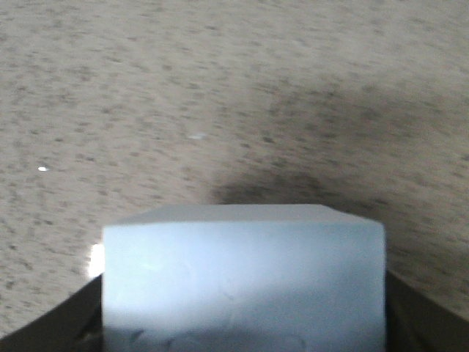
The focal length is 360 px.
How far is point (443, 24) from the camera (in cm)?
16.6
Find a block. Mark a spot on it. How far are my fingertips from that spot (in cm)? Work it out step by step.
Where the fingertips would meet: pixel (239, 265), depth ≈ 11.7 cm
Block: pixel (202, 278), depth ≈ 7.4 cm
Ahead = object depth - fingertip depth = 7.4 - 11.7 = -4.3 cm
Right of the fingertips ≈ -0.8 cm
Down from the fingertips ≈ -0.9 cm
Distance = √(ahead² + right² + down²) = √((-4.3)² + (-0.8)² + (-0.9)²) = 4.5 cm
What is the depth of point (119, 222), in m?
0.08
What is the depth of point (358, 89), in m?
0.17
